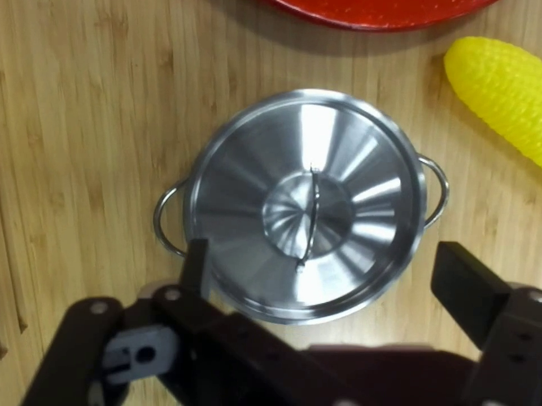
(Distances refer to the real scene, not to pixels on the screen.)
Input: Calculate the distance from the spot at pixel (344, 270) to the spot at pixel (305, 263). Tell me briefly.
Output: approx 2.1cm
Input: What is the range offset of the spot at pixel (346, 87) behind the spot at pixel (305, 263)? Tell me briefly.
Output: by 4.4cm
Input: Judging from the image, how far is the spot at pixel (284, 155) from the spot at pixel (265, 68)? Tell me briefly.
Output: About 7.5cm.
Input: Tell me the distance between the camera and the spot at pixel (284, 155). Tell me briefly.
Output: 19.3cm or so.
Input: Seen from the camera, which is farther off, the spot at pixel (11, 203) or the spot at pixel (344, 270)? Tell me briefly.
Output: the spot at pixel (11, 203)
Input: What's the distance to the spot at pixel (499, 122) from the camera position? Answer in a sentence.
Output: Its depth is about 23.9cm.
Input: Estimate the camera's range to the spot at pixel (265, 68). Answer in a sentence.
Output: That's 24.2cm.
